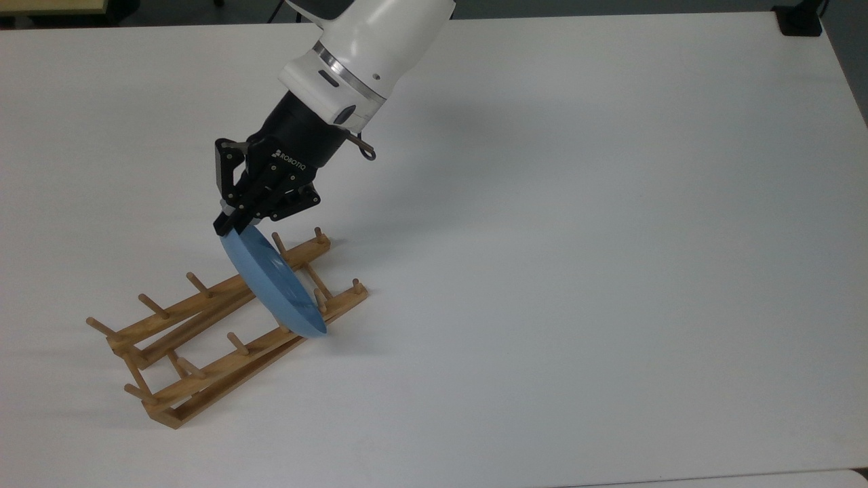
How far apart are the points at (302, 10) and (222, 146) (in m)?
0.159
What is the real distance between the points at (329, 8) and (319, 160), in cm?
14.7
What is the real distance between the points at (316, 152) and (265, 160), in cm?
5.4
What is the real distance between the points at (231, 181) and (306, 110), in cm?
10.7
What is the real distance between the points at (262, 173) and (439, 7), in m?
0.241
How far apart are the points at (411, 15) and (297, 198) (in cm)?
23.6
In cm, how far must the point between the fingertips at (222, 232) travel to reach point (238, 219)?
2.4
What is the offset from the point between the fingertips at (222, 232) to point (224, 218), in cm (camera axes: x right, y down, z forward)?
0.8, -1.5, -1.8
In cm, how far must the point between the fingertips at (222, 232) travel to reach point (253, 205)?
4.7
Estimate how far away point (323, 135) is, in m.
0.603
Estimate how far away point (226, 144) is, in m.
0.601
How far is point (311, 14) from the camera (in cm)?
61.0
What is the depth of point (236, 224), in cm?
65.5
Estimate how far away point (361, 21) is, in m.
0.568
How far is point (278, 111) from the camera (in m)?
0.604
